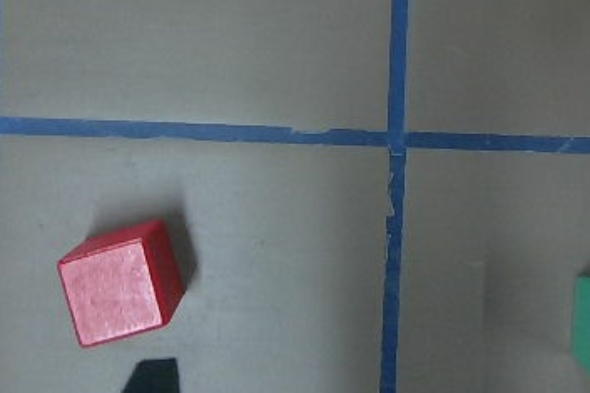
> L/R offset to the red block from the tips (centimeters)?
left: 13.7 centimetres
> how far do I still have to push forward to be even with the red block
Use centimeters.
24.7 centimetres
